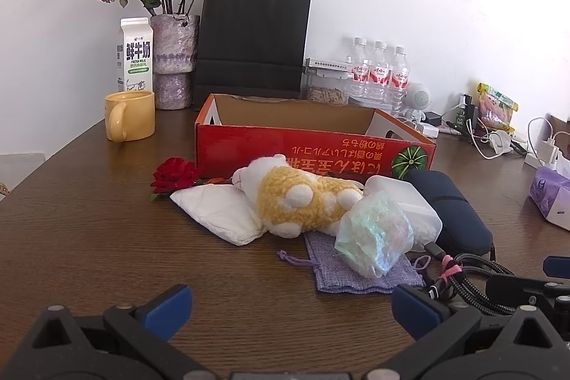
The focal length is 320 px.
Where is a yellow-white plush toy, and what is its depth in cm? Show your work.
Location: (293, 200)
Edges: (278, 235), (303, 171)
Apparent size = √((303 - 278)² + (235 - 171)²) = 69 px
Real size ≈ 6.0 cm
Depth = focal length × real size / apparent size = 320 × 6.0 / 69 = 27.8 cm
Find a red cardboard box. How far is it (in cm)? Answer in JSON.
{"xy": [344, 141], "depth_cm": 38.4}
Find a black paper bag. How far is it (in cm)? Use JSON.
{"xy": [253, 27], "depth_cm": 63.9}
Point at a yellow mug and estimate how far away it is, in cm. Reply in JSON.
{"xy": [129, 111], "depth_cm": 46.0}
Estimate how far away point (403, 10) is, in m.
0.738
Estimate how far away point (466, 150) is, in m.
0.725
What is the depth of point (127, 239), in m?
0.261
